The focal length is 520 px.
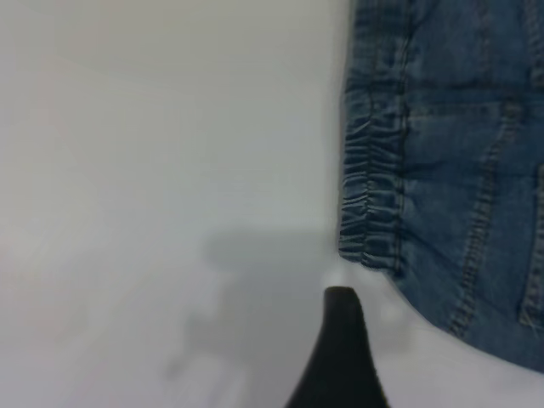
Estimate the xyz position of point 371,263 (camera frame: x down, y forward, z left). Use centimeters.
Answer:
(3.8, 37.3, -6.7)

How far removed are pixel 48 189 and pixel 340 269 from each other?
226mm

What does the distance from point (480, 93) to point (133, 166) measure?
0.26 metres

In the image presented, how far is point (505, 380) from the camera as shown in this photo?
0.38 meters

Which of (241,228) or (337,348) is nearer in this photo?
(337,348)

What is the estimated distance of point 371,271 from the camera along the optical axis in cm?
38.5

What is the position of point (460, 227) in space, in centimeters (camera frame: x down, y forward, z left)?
(1.3, 37.5, -13.1)

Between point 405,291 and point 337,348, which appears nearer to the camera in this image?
point 337,348

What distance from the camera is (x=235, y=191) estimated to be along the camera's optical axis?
1.285 feet

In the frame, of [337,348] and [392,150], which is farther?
[392,150]

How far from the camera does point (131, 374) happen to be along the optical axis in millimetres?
379

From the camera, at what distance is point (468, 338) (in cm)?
37.4

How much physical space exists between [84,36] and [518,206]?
1.138 feet

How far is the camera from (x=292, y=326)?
38.2cm

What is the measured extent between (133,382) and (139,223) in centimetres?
11.5

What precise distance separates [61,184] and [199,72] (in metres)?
0.13

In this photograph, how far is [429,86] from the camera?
0.38 m

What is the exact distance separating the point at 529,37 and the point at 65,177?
0.36 metres

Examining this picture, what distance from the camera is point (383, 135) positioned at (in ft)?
1.23

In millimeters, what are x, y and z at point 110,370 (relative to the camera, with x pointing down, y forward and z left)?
(116, 379, 120)

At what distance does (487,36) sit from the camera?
382 mm
